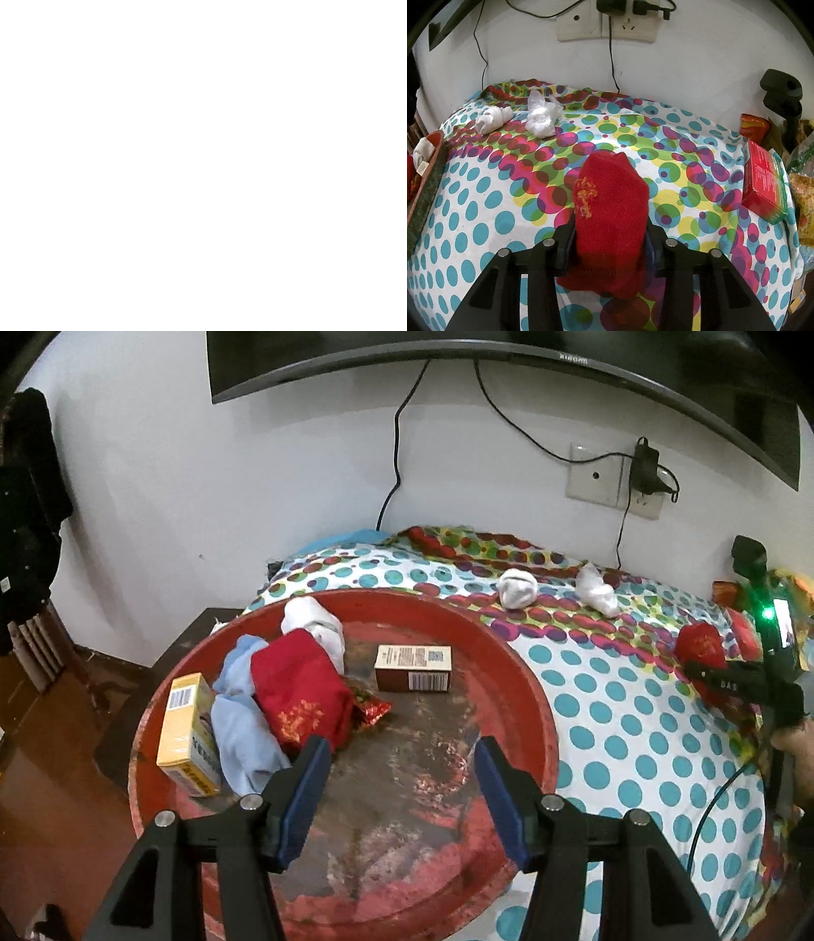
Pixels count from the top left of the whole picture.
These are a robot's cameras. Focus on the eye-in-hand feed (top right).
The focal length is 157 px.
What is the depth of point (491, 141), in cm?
19.5
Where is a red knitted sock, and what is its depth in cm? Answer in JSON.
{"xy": [609, 204], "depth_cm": 8.1}
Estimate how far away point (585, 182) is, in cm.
8.5
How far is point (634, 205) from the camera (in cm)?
8.4
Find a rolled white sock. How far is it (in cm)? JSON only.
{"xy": [493, 120], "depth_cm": 19.4}
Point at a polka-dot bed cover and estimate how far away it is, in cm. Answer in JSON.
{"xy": [483, 204], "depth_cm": 12.8}
